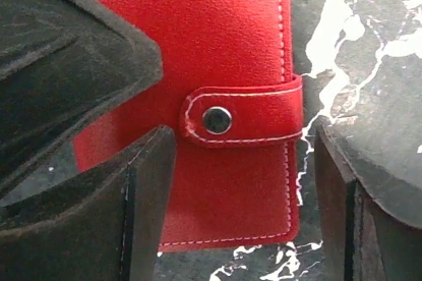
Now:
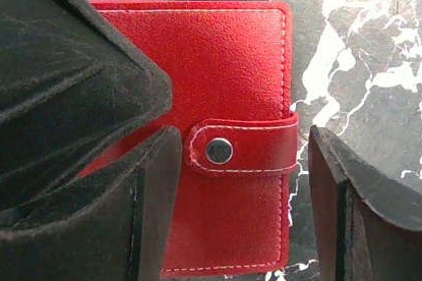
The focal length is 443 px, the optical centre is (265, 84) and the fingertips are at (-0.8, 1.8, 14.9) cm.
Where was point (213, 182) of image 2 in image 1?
[212, 154]
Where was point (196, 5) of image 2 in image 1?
out of view
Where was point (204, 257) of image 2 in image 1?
[210, 229]
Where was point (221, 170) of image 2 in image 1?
[220, 141]
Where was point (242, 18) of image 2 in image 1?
out of view
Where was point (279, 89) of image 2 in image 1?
[279, 51]
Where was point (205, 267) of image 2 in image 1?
[213, 239]
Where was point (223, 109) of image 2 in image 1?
[218, 76]
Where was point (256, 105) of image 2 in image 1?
[255, 70]
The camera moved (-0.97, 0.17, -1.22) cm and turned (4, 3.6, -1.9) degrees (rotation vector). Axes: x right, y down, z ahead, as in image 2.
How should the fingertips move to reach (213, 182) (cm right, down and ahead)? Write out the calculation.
In image 1: (212, 154)
Lens distortion: small
Corrected for the turn = (212, 154) rotated by (-4, -3.6, 1.9) degrees = (180, 185)
Parallax in x = 180 - 213 = -33 px
Pixels from centre = 180 - 265 = -85 px
Depth = (focal length · move right - pixels from centre · move ahead) / parallax = (443 · (-0.97) - (-85) · (-1.22)) / (-33) = (-429.71 - 103.7) / (-33) = -533.41 / (-33) = 16.2 cm
Right of the camera = (x - centre x) · depth / focal length = (213 - 265) · 16.2 / 443 = -1.9 cm
Down from the camera = (y - centre y) · depth / focal length = (182 - 84) · 16.2 / 443 = 3.6 cm
From the fingertips = (right, down, depth) - fingertips = (-1.9, 3.6, 16.2) - (-0.8, 1.8, 14.9) = (-1.1, 1.8, 1.3) cm
Is that point where the fingertips would close? no
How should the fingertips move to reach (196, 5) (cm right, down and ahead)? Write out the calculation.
In image 1: out of view, so can't triangulate
Depth by eye ≈ 14.8 cm
Right of the camera = (x - centre x) · depth / focal length = (196 - 265) · 14.8 / 443 = -2.3 cm
Down from the camera = (y - centre y) · depth / focal length = (5 - 84) · 14.8 / 443 = -2.6 cm
From the fingertips = (right, down, depth) - fingertips = (-2.3, -2.6, 14.8) - (-0.8, 1.8, 14.9) = (-1.5, -4.4, -0.1) cm
Is that point where the fingertips would close? no
